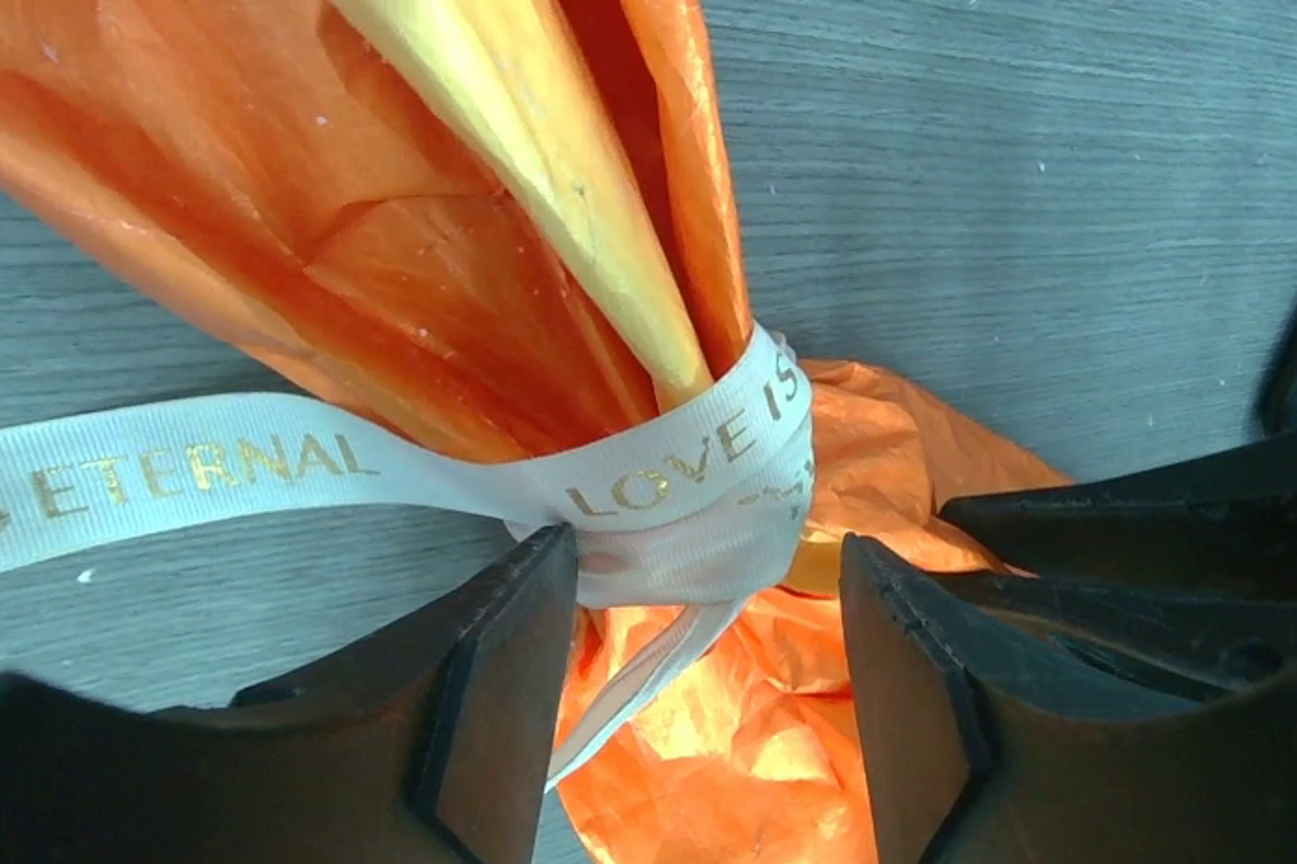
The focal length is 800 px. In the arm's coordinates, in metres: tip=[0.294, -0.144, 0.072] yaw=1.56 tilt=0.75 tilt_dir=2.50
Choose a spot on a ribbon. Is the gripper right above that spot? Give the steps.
Ribbon: pixel (682, 497)
Where the gripper would land: (701, 547)
Offset right in the image ≈ -0.009 m
Offset up in the image ≈ 0.014 m
Image right, in the arm's axes = (cos(yaw), sin(yaw)) = (cos(1.56), sin(1.56)) = (0.011, 1.000)
Image up, in the arm's axes = (-sin(yaw), cos(yaw)) = (-1.000, 0.011)
Move = offset right × image right + offset up × image up = -0.009 × (0.011, 1.000) + 0.014 × (-1.000, 0.011) = (-0.014, -0.009) m
Target = tip + move = (0.294, -0.144) + (-0.014, -0.009) = (0.280, -0.153) m
Length of the move = √((-0.014)² + (-0.009)²) = 0.017 m
Lined up (within 0.02 m)? 0.017 < 0.02, so yes
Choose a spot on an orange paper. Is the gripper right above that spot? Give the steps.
Orange paper: pixel (201, 130)
Where the gripper would land: (701, 547)
Offset right in the image ≈ -0.071 m
Offset up in the image ≈ 0.073 m
Image right, in the arm's axes = (cos(yaw), sin(yaw)) = (cos(1.56), sin(1.56)) = (0.011, 1.000)
Image up, in the arm's axes = (-sin(yaw), cos(yaw)) = (-1.000, 0.011)
Move = offset right × image right + offset up × image up = -0.071 × (0.011, 1.000) + 0.073 × (-1.000, 0.011) = (-0.074, -0.070) m
Target = tip + move = (0.294, -0.144) + (-0.074, -0.070) = (0.220, -0.214) m
Length of the move = √((-0.074)² + (-0.070)²) = 0.102 m
Lined up (within 0.02 m)? 0.102 ≥ 0.02, so no
